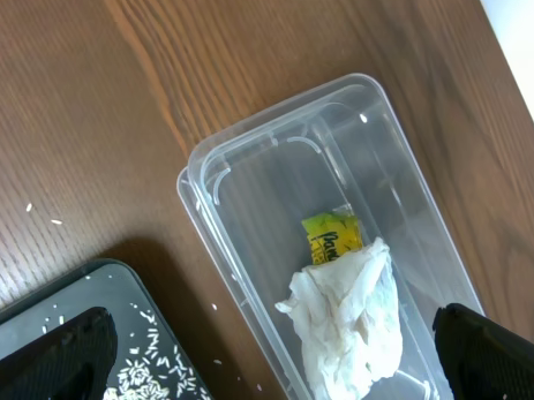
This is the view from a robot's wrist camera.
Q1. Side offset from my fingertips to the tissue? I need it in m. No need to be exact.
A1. Right by 0.06 metres

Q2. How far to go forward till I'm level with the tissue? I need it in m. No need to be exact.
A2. 0.16 metres

